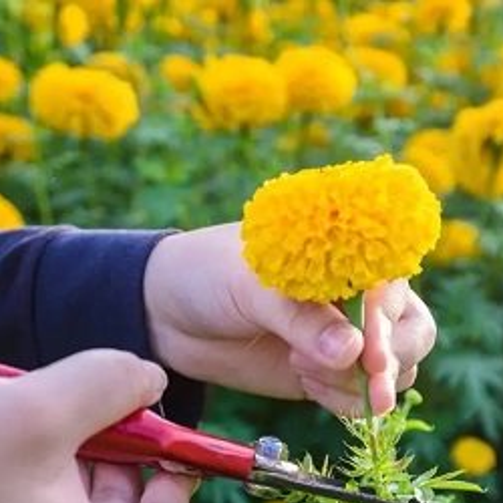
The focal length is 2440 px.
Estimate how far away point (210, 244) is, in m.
0.90
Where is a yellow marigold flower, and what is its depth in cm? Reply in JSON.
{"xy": [339, 228], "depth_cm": 74.3}
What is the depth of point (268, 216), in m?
0.77
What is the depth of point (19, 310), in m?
0.99
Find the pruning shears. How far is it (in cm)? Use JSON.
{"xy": [125, 439], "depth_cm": 77.8}
